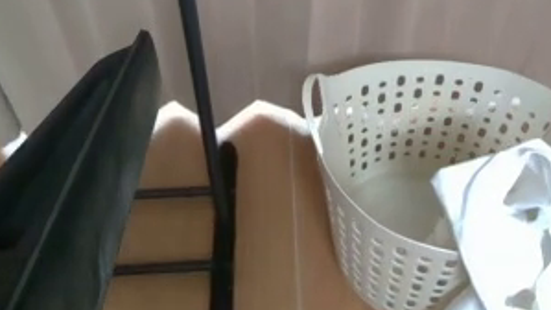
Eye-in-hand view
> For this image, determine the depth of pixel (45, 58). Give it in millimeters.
1245 millimeters or so.
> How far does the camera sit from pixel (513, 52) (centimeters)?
It's 126.4 centimeters away.
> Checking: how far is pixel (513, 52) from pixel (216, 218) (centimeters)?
That's roughly 73.9 centimeters.
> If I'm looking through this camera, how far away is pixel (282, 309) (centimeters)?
Around 112.7 centimeters.
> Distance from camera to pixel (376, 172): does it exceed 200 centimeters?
no
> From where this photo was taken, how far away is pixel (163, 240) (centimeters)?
Roughly 122.1 centimeters from the viewpoint.
